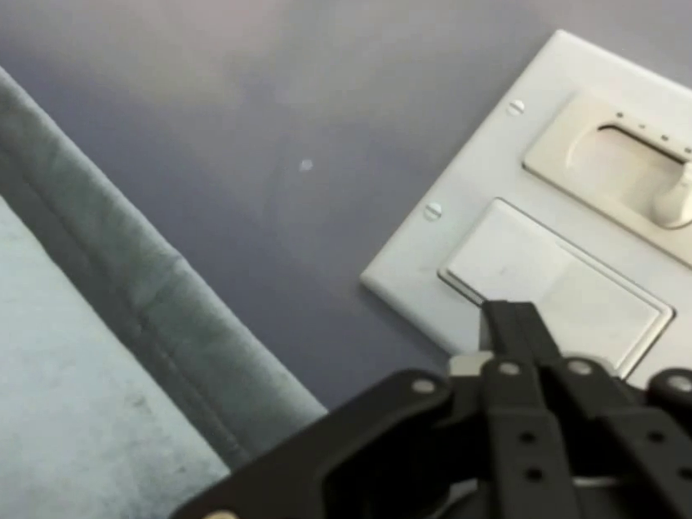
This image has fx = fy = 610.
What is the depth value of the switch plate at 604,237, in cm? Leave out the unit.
17.9

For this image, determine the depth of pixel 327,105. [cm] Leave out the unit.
24.0

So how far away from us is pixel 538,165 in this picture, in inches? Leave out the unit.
7.6

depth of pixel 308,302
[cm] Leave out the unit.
21.9

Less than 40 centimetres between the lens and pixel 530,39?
yes

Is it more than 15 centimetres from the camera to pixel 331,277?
yes

